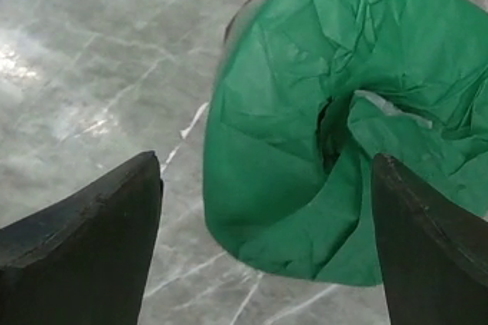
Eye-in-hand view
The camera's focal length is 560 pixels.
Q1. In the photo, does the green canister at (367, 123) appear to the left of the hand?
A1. No

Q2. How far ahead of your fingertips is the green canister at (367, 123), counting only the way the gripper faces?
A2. 0.033 metres

